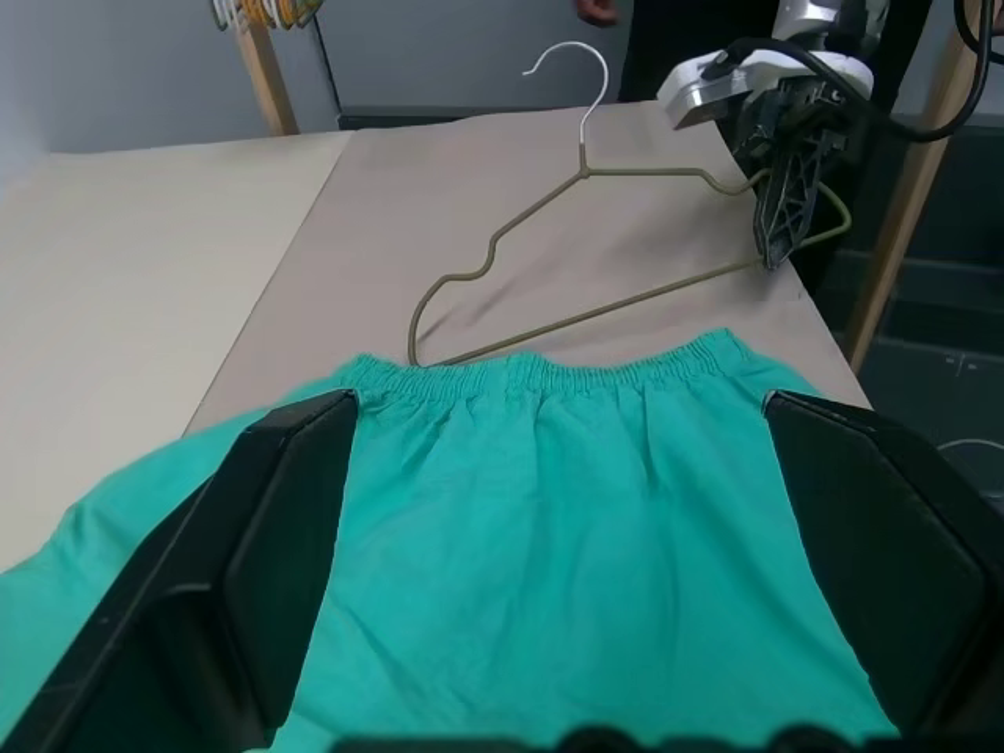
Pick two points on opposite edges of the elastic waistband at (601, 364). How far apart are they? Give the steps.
Actual size ≈ 22.0 cm
Endpoints: (339, 384), (754, 353)
Size in pixels = sqrt((754 - 339)^2 + (384 - 353)^2) = 416 px
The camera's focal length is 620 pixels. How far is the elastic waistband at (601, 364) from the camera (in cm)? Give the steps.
Depth = focal length * actual size / size in pixels = 620 * 22.0 / 416 = 32.8 cm
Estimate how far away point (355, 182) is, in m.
0.59
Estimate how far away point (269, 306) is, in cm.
44.4
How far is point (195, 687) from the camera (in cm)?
6.2
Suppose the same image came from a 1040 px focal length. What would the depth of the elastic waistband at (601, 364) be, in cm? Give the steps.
Depth = focal length * actual size / size in pixels = 1040 * 22.0 / 416 = 55.0 cm
